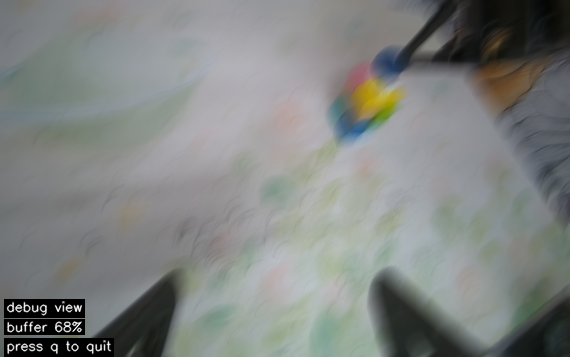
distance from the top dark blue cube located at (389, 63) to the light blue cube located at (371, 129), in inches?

roughly 3.8 inches

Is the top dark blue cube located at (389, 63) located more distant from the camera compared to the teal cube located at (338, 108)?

No

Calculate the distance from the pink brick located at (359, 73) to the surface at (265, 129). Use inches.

Roughly 6.2 inches in a straight line.

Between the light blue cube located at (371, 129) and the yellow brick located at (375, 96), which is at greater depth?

It would be the light blue cube.

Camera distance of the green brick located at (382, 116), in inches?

Depth: 12.0 inches.

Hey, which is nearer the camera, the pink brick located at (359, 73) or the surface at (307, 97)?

I'd say the pink brick located at (359, 73).

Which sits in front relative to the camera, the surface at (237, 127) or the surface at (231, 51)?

Pretty sure it's the surface at (237, 127).

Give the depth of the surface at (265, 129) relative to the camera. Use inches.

Roughly 12.0 inches.

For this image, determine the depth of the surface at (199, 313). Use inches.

8.2 inches.

